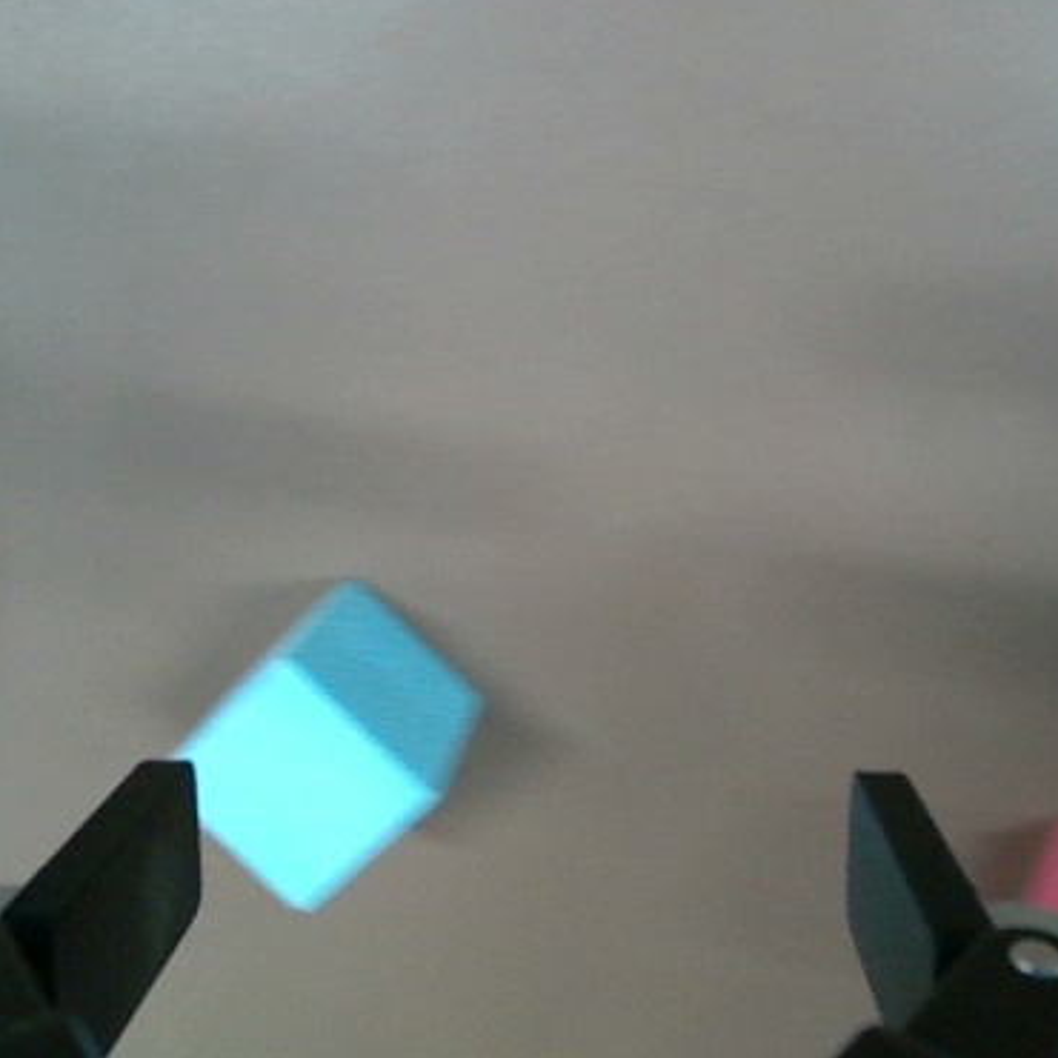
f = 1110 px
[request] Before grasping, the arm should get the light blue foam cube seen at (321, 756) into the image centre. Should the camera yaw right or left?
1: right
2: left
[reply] 2: left
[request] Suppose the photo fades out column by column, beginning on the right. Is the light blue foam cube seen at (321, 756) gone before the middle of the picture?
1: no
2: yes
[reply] 1: no
